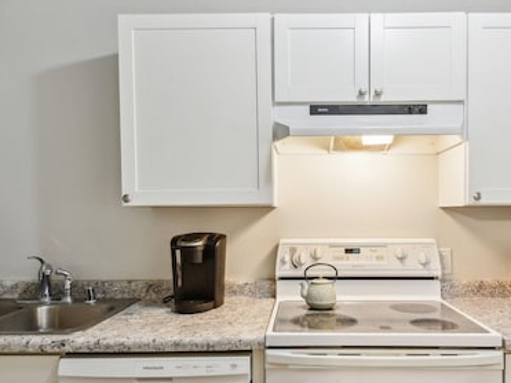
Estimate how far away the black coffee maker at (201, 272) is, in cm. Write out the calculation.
Opposite edges: (198, 231), (198, 313)
True size ≈ 33.7 cm
Apparent size = 313 - 231 = 82 px
Focal length ≈ 410 px
Distance = focal length × true size / apparent size = 410 × 33.7 / 82 = 168.5 cm
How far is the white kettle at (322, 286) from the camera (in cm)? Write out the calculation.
Opposite edges: (319, 261), (319, 310)
True size ≈ 20.3 cm
Apparent size = 310 - 261 = 49 px
Distance = focal length × true size / apparent size = 410 × 20.3 / 49 = 169.9 cm
